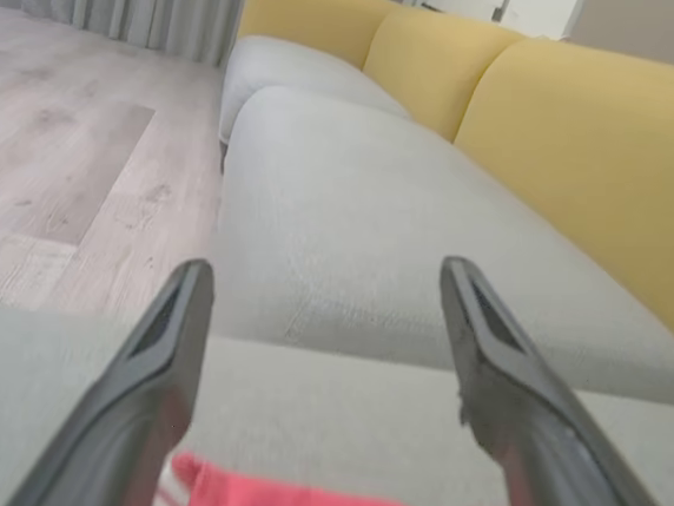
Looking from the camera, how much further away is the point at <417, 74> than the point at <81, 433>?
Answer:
1.916 m
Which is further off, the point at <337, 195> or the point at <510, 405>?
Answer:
the point at <337, 195>
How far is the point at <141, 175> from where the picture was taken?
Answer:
1.562 m
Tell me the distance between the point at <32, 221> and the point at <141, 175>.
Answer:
0.436 m
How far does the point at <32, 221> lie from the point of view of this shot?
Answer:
1.162 m
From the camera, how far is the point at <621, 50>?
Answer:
1.534 m
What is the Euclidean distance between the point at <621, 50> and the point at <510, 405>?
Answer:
1.730 m
